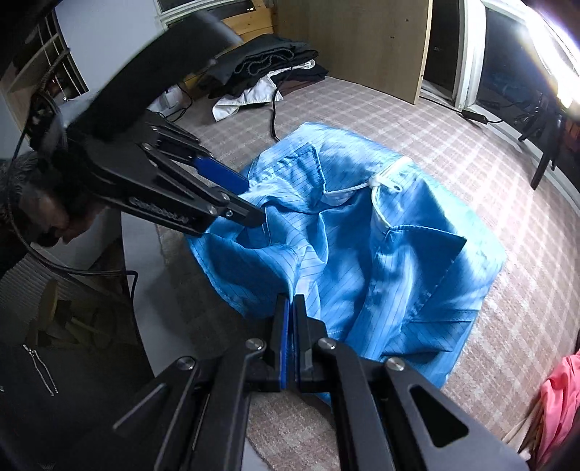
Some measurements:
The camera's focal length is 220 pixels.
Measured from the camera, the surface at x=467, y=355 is 0.14m away.
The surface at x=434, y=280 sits 0.17m from the camera.
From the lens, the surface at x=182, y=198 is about 0.11m away.
